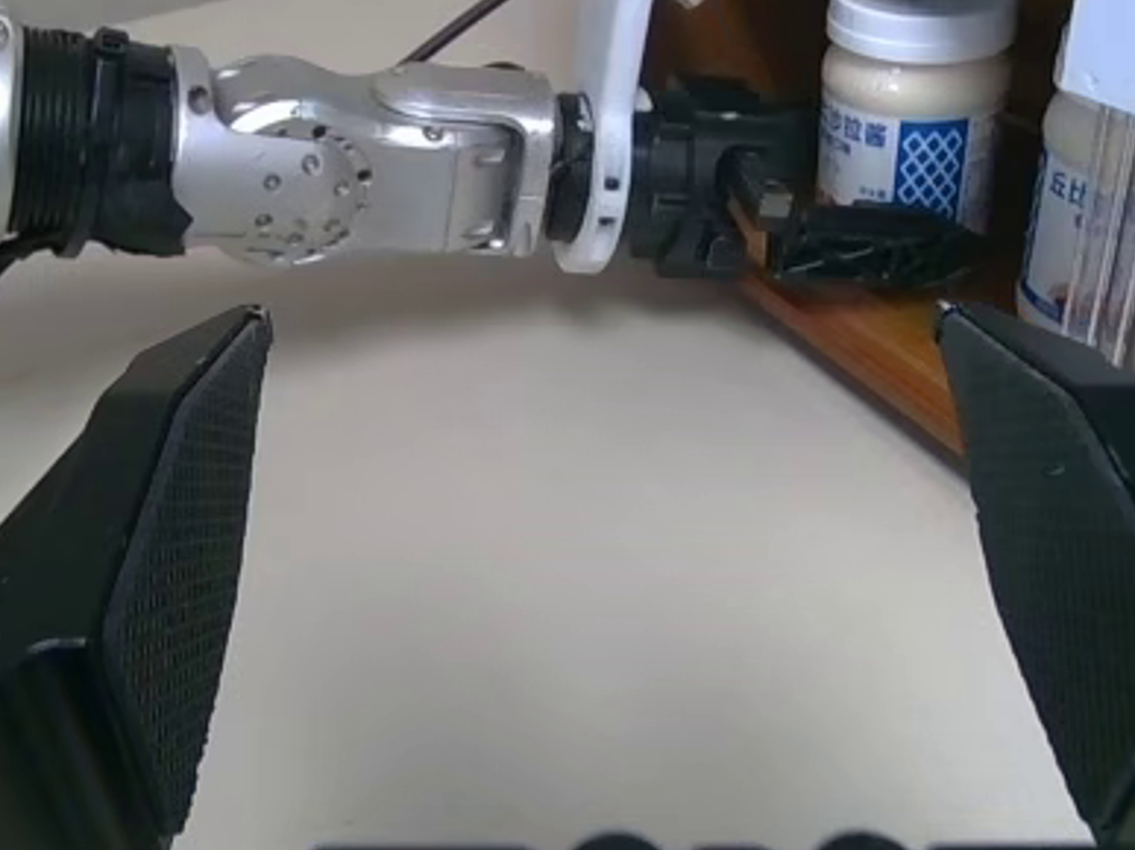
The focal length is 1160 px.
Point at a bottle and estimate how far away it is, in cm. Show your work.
Location: (919, 30)
Edge pixels: (826, 79), (1001, 100)
Apparent size = √((1001 - 826)² + (100 - 79)²) = 176 px
True size ≈ 5.0 cm
Distance = focal length · true size / apparent size = 1160 · 5.0 / 176 = 33.0 cm
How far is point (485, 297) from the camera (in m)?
0.421
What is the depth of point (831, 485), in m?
0.328
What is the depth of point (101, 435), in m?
0.082
